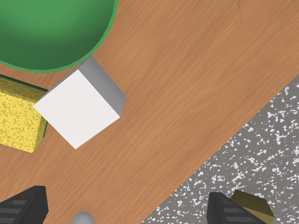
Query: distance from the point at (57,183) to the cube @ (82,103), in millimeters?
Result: Just about 148 millimeters.
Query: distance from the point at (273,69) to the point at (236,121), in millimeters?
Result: Just about 65 millimeters.
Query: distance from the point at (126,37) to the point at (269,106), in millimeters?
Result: Just about 167 millimeters.
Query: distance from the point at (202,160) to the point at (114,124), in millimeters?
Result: Just about 109 millimeters.
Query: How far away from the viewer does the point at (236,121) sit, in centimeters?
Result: I'd estimate 31 centimeters.
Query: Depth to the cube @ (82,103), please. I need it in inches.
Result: Somewhere near 10 inches.
